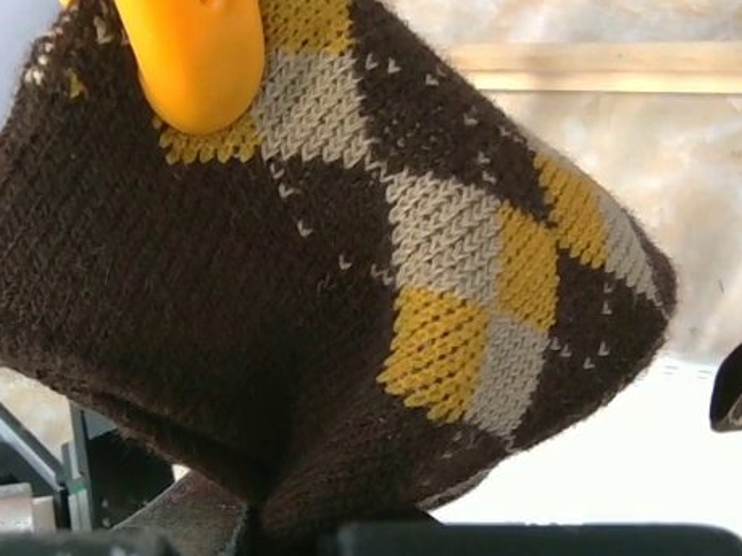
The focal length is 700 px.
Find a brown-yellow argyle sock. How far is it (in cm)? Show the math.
Location: (354, 282)
Edge pixels: (20, 80), (579, 420)
Apparent span = sqrt((579 - 20)^2 + (420 - 80)^2) = 654 px
Actual span ≈ 7.7 cm
Depth = focal length * actual span / apparent span = 700 * 7.7 / 654 = 8.2 cm
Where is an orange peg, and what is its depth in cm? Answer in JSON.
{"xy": [168, 8], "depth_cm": 7.0}
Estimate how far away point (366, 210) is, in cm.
8.1
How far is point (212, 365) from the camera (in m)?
0.084
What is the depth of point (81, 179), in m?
0.076
